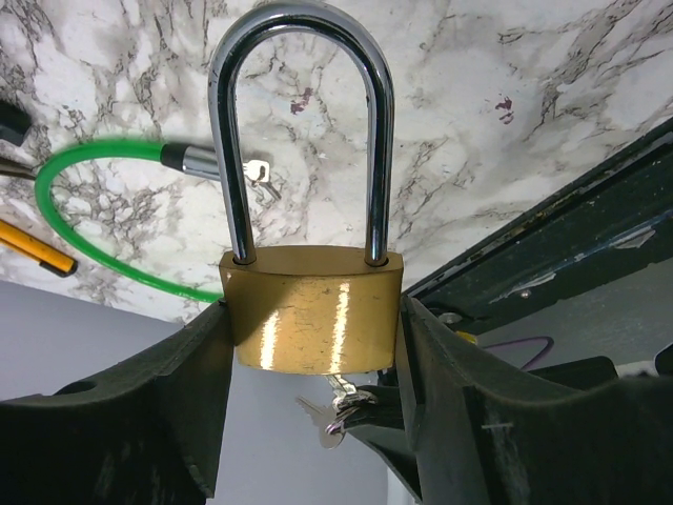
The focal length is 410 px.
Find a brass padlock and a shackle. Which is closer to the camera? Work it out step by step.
Brass padlock: at (313, 309), depth ≈ 12.8 cm
Shackle: at (269, 20), depth ≈ 8.9 cm
Depths: 8.9 < 12.8
Answer: shackle
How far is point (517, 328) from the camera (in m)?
0.547
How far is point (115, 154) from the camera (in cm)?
32.1
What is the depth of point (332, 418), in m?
0.172
